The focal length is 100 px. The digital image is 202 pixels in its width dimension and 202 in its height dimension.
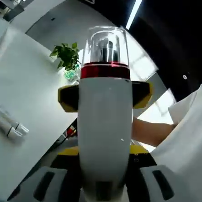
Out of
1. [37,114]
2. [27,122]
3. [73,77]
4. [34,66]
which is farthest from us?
[73,77]

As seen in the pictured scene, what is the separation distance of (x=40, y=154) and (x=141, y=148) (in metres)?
0.290

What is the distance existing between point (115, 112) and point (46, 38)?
10.764 feet

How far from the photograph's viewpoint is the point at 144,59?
2384 millimetres

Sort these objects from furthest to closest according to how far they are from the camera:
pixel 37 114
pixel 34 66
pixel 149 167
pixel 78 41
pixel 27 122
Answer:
pixel 78 41 → pixel 34 66 → pixel 37 114 → pixel 27 122 → pixel 149 167

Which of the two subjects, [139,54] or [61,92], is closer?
[61,92]

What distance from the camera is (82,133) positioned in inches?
2.74

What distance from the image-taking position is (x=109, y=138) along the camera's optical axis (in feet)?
0.210

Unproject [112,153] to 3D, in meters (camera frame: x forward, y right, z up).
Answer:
(0.064, 0.008, -0.039)

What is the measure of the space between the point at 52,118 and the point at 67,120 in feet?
0.410

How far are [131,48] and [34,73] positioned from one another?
8.570 feet

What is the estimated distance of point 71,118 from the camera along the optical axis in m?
0.585

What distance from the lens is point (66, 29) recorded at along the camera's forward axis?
6.996ft

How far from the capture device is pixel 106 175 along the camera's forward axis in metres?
0.063

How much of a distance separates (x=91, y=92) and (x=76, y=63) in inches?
43.90

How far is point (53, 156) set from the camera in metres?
0.252

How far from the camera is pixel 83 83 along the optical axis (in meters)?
0.070

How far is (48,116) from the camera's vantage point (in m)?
0.393

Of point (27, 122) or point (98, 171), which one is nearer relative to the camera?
point (98, 171)

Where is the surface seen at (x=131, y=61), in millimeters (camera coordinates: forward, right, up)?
(2402, 841, 1075)

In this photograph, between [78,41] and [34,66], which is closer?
[34,66]

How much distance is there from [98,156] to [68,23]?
327.0cm

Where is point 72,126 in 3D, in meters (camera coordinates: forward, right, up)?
(0.723, -0.227, -0.204)
